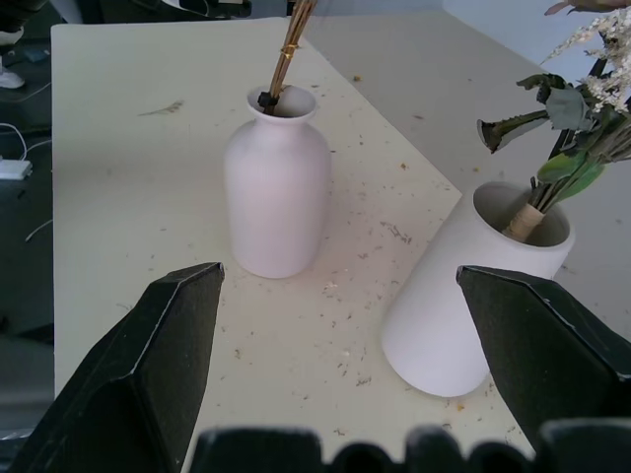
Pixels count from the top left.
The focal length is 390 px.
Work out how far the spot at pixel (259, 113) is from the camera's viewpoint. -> Estimated at 23.3 centimetres.
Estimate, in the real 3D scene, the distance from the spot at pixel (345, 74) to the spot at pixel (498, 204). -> Approximately 45.5 centimetres.
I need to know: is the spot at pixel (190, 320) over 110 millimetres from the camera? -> no
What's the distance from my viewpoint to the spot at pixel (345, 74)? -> About 60.5 centimetres.
